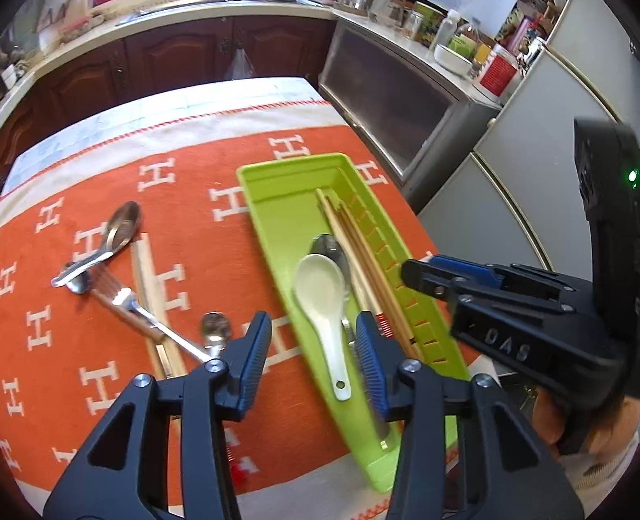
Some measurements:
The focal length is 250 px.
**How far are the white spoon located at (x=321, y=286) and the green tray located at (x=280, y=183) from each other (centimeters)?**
It's about 11.5 cm.

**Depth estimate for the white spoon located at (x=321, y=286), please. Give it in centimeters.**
I'd say 21.0 cm.

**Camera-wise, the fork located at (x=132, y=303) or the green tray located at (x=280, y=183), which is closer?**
The fork is closer.

